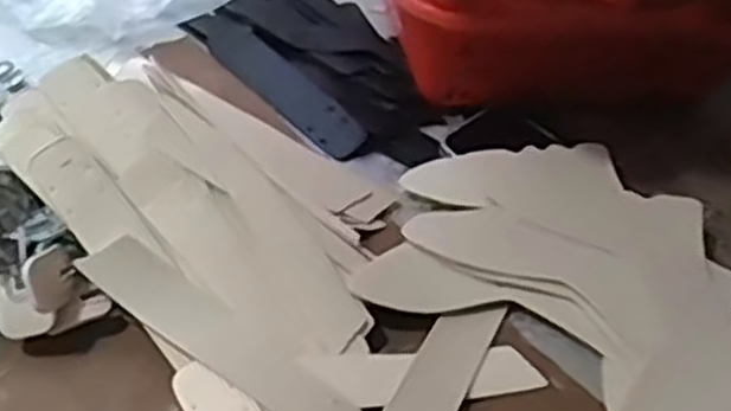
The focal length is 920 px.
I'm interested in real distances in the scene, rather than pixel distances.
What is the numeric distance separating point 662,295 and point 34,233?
0.365 meters

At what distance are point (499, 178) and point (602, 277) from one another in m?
0.093

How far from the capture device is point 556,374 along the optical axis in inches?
20.25

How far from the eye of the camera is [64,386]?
1.535ft

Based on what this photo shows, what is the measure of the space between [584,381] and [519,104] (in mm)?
229

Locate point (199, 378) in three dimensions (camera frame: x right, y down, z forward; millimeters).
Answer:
(-83, 87, 455)

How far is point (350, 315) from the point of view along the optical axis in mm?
497

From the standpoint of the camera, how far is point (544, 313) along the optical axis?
54.1cm

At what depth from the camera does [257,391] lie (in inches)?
17.76

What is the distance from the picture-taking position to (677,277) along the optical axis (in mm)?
558

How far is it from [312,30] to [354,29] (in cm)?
3.7

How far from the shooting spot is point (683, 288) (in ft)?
1.817

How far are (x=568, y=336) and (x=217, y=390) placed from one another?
0.209 m

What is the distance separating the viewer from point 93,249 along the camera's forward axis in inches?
18.89

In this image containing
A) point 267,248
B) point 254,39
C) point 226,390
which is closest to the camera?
point 226,390

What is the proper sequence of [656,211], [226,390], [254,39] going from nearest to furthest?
[226,390]
[656,211]
[254,39]

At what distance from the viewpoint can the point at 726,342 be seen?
1.718 ft

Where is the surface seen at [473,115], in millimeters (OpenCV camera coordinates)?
(79, -66, 677)

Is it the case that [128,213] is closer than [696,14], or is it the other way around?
[128,213]

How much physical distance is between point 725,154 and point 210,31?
403 mm

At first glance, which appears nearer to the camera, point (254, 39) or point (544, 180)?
point (544, 180)

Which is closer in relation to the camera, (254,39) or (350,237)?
(350,237)

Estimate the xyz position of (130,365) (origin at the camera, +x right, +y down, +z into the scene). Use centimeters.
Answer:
(-12.4, 8.4, 47.7)
